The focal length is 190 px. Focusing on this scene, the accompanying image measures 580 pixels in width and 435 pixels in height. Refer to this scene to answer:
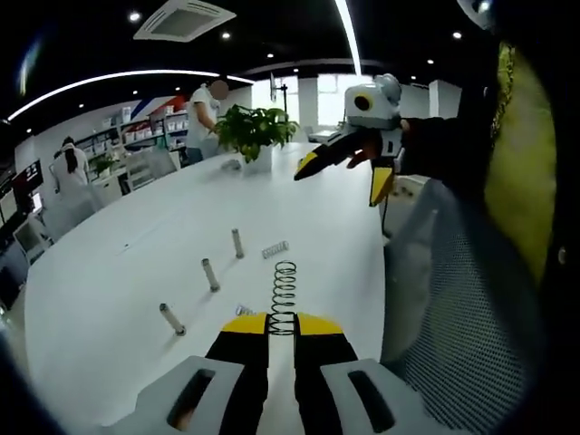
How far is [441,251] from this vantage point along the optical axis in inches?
8.08

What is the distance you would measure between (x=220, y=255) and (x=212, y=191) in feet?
1.309

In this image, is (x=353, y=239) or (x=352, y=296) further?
(x=353, y=239)

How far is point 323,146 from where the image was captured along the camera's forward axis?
266 mm

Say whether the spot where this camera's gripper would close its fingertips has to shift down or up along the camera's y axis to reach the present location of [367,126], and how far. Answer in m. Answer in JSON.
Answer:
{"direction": "up", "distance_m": 0.201}

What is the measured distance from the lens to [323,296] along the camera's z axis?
0.264 metres

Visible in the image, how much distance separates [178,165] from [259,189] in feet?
9.544

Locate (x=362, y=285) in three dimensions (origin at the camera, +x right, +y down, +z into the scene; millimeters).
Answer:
(119, 93, 274)

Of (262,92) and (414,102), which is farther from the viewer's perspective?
(262,92)

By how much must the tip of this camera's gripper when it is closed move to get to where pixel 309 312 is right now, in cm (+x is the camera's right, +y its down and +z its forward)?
(2.9, 5.8, 12.6)

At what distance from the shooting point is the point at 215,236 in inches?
16.19

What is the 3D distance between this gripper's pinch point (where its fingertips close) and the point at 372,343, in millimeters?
154

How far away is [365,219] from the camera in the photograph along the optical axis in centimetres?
45.2

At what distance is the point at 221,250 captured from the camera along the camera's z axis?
36.6 centimetres

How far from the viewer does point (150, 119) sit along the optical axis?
2689 mm

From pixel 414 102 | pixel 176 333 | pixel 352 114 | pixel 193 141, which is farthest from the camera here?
pixel 414 102

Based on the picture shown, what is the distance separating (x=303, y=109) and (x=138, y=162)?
443.7 cm

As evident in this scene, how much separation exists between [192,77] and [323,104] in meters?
3.965

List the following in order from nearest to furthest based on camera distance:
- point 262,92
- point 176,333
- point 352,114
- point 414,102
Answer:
1. point 176,333
2. point 352,114
3. point 414,102
4. point 262,92

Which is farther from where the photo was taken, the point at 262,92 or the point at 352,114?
the point at 262,92

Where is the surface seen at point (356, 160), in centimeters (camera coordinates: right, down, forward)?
(12.0, -11.1, 29.6)

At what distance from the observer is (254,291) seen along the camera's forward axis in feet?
0.910

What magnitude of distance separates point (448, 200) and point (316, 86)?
18.388 ft

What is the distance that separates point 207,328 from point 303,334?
0.650 ft

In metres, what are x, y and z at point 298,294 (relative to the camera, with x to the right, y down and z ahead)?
(0.019, 0.100, 0.271)

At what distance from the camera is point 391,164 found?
0.193 metres

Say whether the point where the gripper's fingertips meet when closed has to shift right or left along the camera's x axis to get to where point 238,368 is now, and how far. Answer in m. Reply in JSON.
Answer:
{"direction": "left", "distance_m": 0.020}
